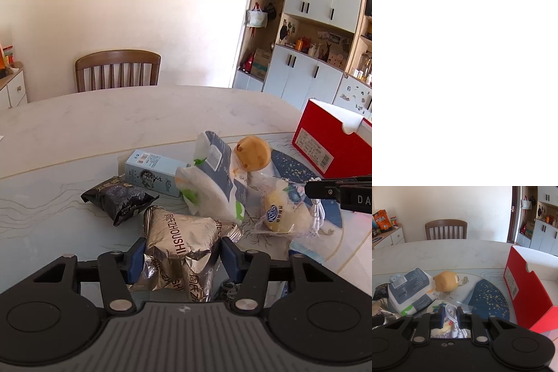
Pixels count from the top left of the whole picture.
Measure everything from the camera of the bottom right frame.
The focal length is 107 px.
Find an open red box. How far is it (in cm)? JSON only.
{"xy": [523, 286], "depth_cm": 19.0}
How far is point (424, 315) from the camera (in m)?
0.090
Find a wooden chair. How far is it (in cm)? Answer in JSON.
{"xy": [446, 223], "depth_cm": 101.4}
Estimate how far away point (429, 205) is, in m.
0.892
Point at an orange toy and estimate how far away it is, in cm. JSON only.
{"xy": [446, 282], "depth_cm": 22.7}
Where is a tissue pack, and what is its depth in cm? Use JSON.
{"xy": [410, 292], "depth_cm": 21.3}
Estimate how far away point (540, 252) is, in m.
0.236
